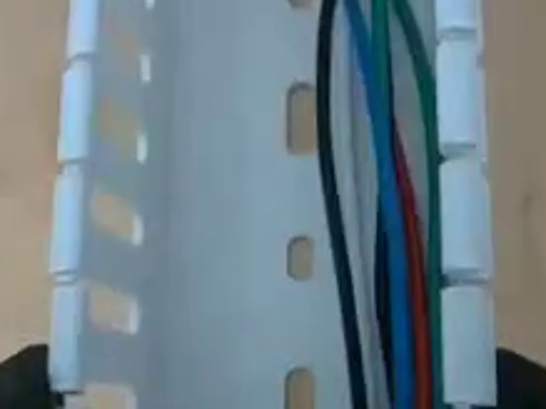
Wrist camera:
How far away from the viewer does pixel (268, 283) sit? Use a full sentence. From where the picture was taken, pixel (268, 283) is about 5.2 in away.
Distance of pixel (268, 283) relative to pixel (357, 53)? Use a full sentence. The distance of pixel (357, 53) from pixel (268, 283) is about 1.6 in.
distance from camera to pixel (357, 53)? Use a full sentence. From where the picture was taken, pixel (357, 53) is about 5.5 in away.
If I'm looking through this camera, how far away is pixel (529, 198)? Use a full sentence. Pixel (529, 198) has a depth from the camera of 5.8 in.
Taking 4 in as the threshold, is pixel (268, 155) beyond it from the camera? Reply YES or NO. YES
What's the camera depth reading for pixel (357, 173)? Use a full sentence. Pixel (357, 173) appears at a camera distance of 5.3 in.
